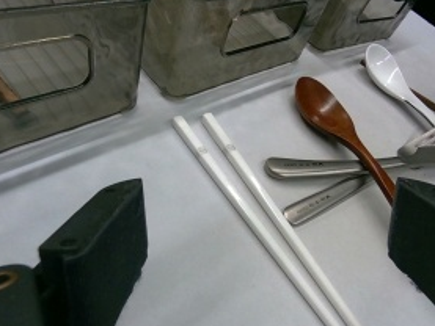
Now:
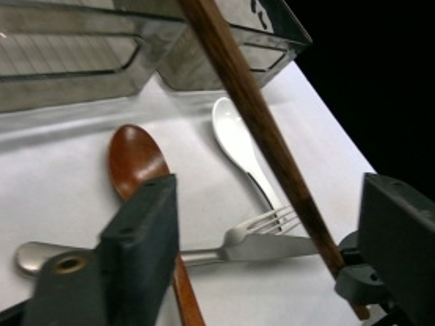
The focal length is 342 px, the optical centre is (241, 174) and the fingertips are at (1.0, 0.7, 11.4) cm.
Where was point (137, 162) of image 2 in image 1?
[316, 104]
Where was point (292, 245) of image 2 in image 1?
out of view
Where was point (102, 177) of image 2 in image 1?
[297, 116]
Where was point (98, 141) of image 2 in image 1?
[284, 94]
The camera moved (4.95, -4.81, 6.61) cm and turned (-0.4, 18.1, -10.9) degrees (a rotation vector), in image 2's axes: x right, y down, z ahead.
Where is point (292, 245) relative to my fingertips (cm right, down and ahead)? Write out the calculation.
Same point in image 1: out of view, so can't triangulate
Depth ≈ 25.8 cm
Right of the camera = (x - centre x) × depth / focal length = (292 - 241) × 25.8 / 342 = 3.8 cm
Down from the camera = (y - centre y) × depth / focal length = (245 - 174) × 25.8 / 342 = 5.4 cm
From the fingertips = (right, down, depth) - fingertips = (3.8, 5.4, 25.8) - (1.0, 0.7, 11.4) = (2.8, 4.7, 14.4) cm
Between the fingers? no
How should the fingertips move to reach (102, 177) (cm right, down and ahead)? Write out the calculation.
Same point in image 1: (297, 116)
Lens distortion: small
Corrected for the turn = (297, 116) rotated by (0.4, -18.1, 10.9) degrees = (199, 115)
Shift in x = 199 - 102 = 97 px
Pixels from centre = 199 - 241 = -42 px
Depth = (focal length × move right - pixels from centre × move ahead) / shift = (342 × 4.95 - (-42) × 6.61) / 97 = (1692.9 - (-277.62)) / 97 = 1970.52 / 97 = 20.3 cm
Right of the camera = (x - centre x) × depth / focal length = (102 - 241) × 20.3 / 342 = -8.3 cm
Down from the camera = (y - centre y) × depth / focal length = (177 - 174) × 20.3 / 342 = 0.2 cm
From the fingertips = (right, down, depth) - fingertips = (-8.3, 0.2, 20.3) - (1.0, 0.7, 11.4) = (-9.3, -0.5, 8.9) cm
Between the fingers? no
